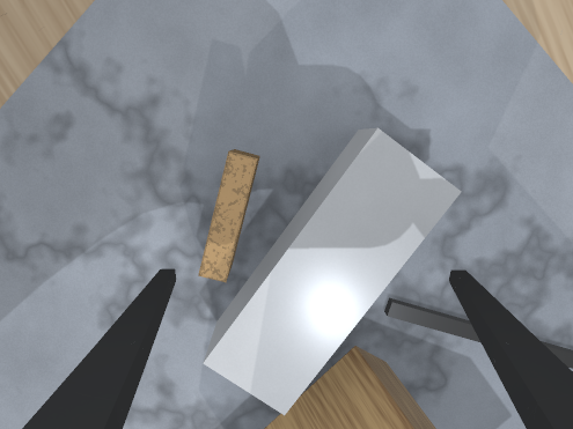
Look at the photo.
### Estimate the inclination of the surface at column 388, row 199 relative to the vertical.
about 90°

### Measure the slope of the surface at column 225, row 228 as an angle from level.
about 0°

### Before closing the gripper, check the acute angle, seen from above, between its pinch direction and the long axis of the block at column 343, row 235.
about 54°

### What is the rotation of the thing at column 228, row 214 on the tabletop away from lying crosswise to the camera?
about 75°

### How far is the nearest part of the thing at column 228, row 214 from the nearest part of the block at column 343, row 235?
about 1.1 cm

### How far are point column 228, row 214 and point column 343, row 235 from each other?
about 5.1 cm

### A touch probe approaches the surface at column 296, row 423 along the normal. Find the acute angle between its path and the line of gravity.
about 53°

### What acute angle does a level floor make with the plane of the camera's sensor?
about 10°

